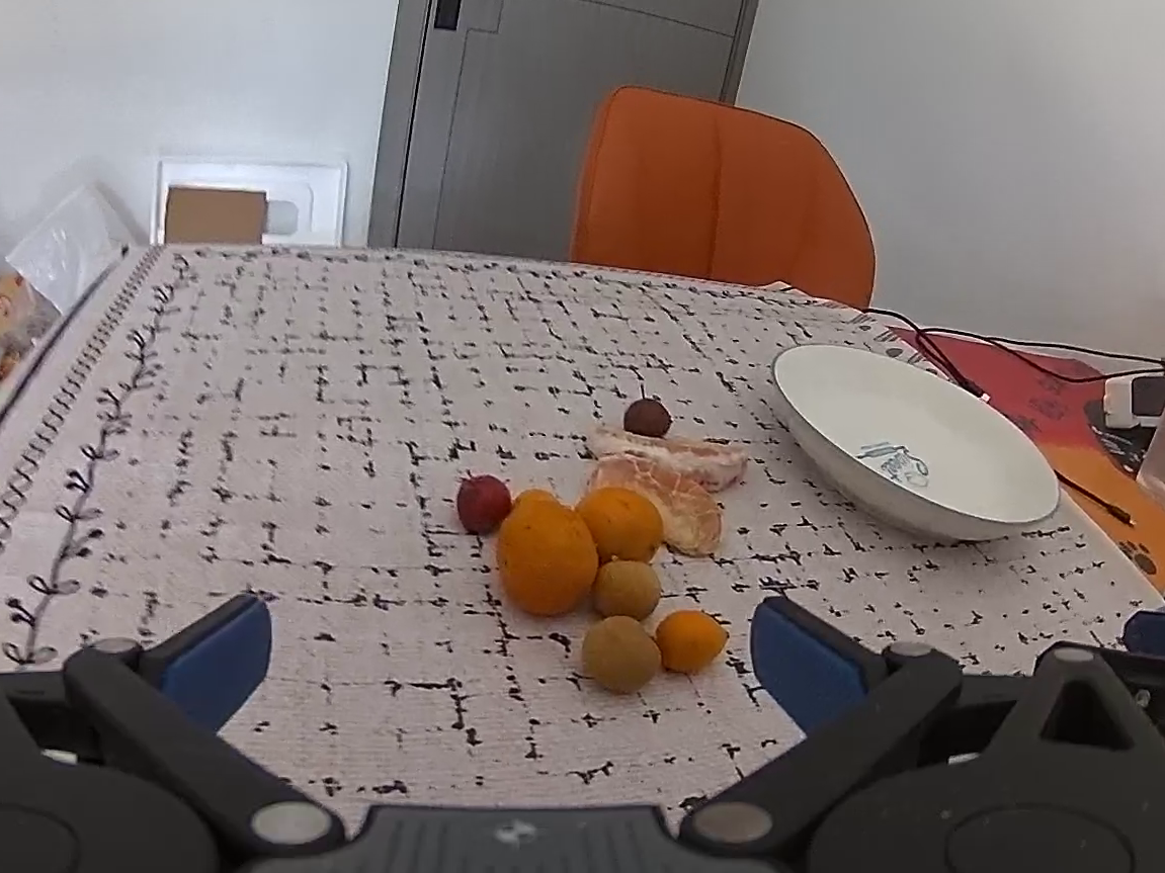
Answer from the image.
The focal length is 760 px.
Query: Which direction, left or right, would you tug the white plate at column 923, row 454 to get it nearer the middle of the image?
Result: left
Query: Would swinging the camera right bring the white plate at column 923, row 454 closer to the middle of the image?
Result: yes
